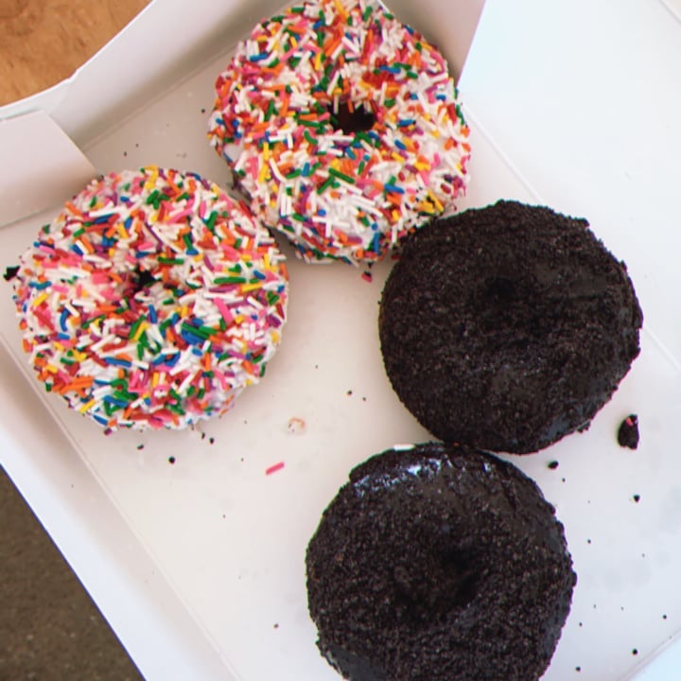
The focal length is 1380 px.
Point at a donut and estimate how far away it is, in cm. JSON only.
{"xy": [150, 299], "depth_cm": 46.1}
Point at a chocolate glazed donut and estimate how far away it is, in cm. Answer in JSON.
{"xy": [507, 326], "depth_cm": 44.6}
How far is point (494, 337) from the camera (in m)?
0.44
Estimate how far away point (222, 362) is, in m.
0.46
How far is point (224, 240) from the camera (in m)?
0.46
